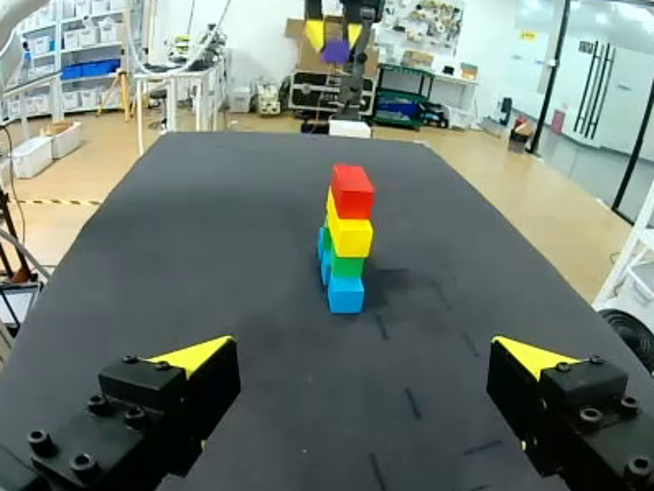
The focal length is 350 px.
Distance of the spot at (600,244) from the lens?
Estimated at 202.3 centimetres.

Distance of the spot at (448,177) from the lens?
Estimated at 69.2 centimetres.

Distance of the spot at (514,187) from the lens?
Estimated at 274.0 centimetres.

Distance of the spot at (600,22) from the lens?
Estimated at 237.6 centimetres.

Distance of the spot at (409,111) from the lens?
Estimated at 391.2 centimetres.

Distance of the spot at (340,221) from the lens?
Estimated at 31.7 centimetres.

